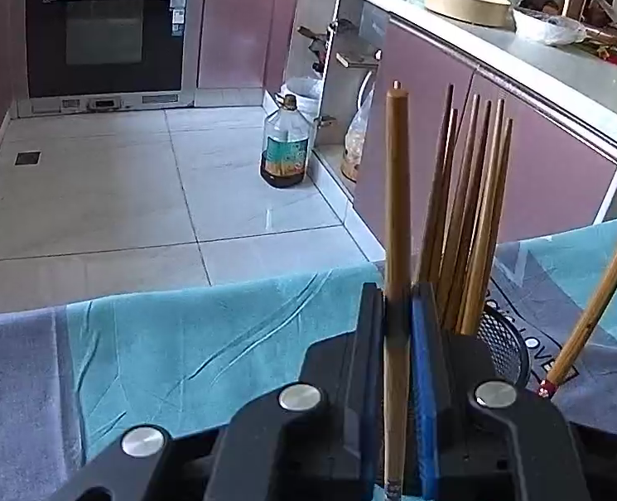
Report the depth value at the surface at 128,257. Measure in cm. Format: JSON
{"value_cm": 148}
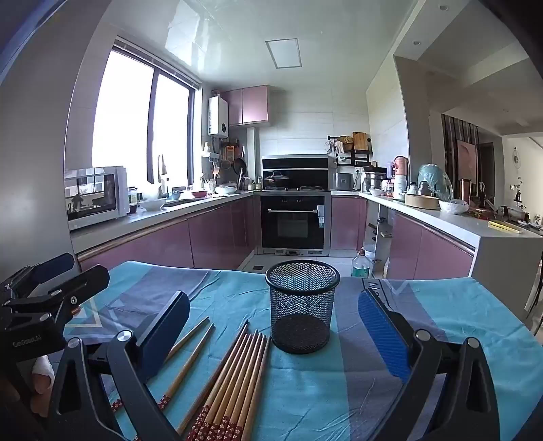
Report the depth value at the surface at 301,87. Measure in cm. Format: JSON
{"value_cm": 236}
